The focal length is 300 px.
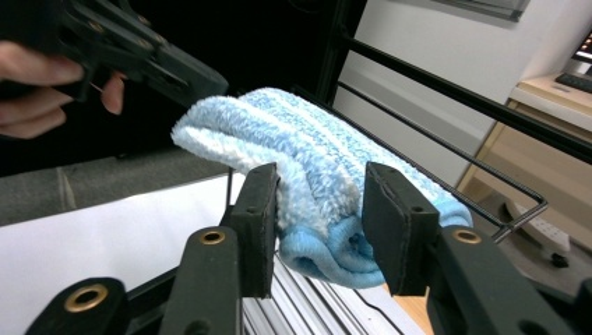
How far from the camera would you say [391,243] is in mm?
81

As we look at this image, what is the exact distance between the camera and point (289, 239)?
0.114m

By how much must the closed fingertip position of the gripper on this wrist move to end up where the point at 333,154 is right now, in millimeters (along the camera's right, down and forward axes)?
(7, -12, 18)

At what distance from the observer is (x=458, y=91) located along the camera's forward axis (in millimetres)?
952

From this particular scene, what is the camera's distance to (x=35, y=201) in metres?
1.196

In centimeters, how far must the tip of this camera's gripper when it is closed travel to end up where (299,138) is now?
3.5

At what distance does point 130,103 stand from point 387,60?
1104mm

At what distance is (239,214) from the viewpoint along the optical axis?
0.074 meters

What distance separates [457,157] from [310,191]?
4.537 ft

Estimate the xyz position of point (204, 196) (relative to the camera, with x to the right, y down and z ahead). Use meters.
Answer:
(-0.153, 0.049, 0.511)

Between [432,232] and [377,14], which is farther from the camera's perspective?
[377,14]

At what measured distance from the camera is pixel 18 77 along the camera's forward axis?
0.139 meters

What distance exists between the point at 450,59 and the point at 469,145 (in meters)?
0.364

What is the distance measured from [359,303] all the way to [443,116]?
1156 millimetres

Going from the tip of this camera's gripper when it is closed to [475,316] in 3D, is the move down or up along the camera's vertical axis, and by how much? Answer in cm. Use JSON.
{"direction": "down", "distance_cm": 1.8}

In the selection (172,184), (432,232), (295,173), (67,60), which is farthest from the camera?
(172,184)

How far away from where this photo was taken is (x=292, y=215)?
0.112 metres

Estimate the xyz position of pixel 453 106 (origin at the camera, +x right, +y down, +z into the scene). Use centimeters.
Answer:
(66.8, -25.6, 127.9)

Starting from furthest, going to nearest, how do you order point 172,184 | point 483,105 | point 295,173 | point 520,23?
point 172,184, point 520,23, point 483,105, point 295,173

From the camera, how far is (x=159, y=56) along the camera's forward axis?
159 mm

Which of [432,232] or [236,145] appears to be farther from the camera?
[236,145]

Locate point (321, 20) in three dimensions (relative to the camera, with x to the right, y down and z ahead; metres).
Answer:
(0.116, -0.644, 1.324)

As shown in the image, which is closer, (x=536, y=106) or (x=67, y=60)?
(x=67, y=60)

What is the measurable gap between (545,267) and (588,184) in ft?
1.830

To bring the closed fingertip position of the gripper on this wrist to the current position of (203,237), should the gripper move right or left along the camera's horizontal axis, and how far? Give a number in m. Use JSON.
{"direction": "left", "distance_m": 0.030}

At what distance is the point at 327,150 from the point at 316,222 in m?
0.034

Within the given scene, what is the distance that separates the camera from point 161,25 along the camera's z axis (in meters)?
1.136
